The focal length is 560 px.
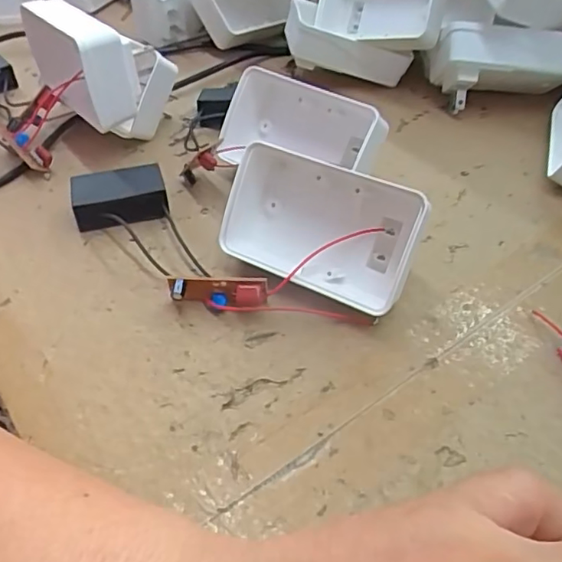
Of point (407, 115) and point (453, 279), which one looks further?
point (407, 115)

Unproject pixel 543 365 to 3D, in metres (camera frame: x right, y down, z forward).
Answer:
(0.112, 0.036, 0.239)

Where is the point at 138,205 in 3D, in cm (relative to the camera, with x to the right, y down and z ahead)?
(-7.7, -4.1, 30.3)

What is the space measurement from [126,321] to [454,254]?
0.542ft

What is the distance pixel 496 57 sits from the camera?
363 millimetres

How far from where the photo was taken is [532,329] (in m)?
0.253

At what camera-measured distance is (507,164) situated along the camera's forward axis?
0.339m

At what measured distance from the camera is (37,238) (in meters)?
0.299

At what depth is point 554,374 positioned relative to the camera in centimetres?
23.6

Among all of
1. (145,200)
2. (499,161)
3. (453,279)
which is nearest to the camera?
(453,279)

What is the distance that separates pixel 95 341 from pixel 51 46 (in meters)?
0.190

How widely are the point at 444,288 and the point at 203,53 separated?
31.3 cm

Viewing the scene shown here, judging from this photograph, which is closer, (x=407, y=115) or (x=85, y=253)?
(x=85, y=253)

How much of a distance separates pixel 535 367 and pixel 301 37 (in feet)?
0.911

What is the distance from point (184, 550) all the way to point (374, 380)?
128 mm

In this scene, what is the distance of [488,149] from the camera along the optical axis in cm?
35.3

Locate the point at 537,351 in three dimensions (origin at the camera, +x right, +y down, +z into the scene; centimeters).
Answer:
(11.2, 3.1, 24.5)

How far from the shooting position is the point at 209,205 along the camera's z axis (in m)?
0.317

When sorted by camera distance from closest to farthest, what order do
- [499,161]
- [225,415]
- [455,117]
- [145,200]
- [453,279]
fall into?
[225,415]
[453,279]
[145,200]
[499,161]
[455,117]

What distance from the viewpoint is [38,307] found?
0.263m

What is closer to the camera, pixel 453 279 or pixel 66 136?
pixel 453 279

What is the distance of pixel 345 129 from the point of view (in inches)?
12.32

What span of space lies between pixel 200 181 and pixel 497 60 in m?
0.208
